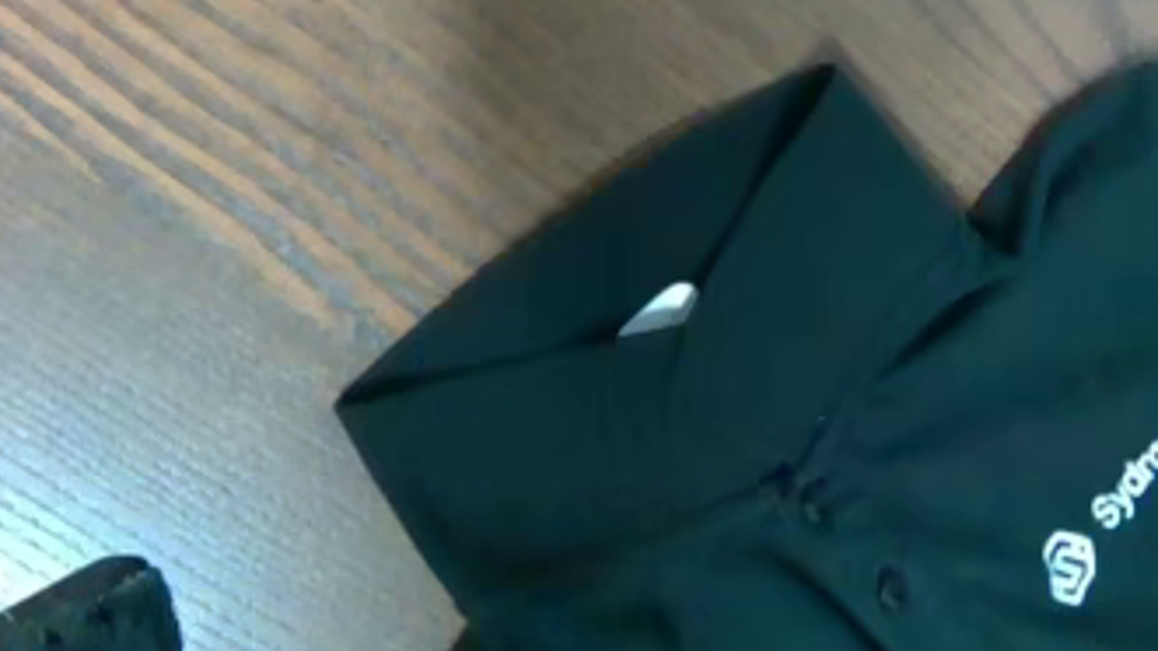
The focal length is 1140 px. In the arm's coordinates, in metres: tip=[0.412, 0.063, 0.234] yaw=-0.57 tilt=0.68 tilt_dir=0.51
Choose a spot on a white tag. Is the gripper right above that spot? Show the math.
White tag: pixel (669, 309)
Spot straight below the gripper: (398, 432)
Offset right in the picture ≈ 0.080 m
Offset up in the picture ≈ 0.037 m
Picture right, in the arm's axes = (cos(yaw), sin(yaw)) = (cos(-0.57), sin(-0.57)) = (0.842, -0.540)
Picture up, in the arm's axes = (-sin(yaw), cos(yaw)) = (0.540, 0.842)
Move = offset right × picture right + offset up × picture up = 0.080 × (0.842, -0.540) + 0.037 × (0.540, 0.842) = (0.087, -0.012) m
New position = tip + move = (0.412, 0.063) + (0.087, -0.012) = (0.499, 0.051) m
Length of the move = √(0.087² + (-0.012)²) = 0.088 m
Lined up (within 0.02 m)? 0.088 ≥ 0.02, so no
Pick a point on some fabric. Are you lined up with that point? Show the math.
Fabric: pixel (848, 530)
Spot straight below the gripper: (398, 432)
Offset right in the picture ≈ 0.139 m
Offset up in the picture ≈ -0.031 m
Picture right, in the arm's axes = (cos(yaw), sin(yaw)) = (cos(-0.57), sin(-0.57)) = (0.842, -0.540)
Picture up, in the arm's axes = (-sin(yaw), cos(yaw)) = (0.540, 0.842)
Move = offset right × picture right + offset up × picture up = 0.139 × (0.842, -0.540) + (-0.031) × (0.540, 0.842) = (0.100, -0.101) m
New position = tip + move = (0.412, 0.063) + (0.100, -0.101) = (0.512, -0.038) m
Length of the move = √(0.100² + (-0.101)²) = 0.142 m
Lined up (within 0.02 m)? 0.142 ≥ 0.02, so no
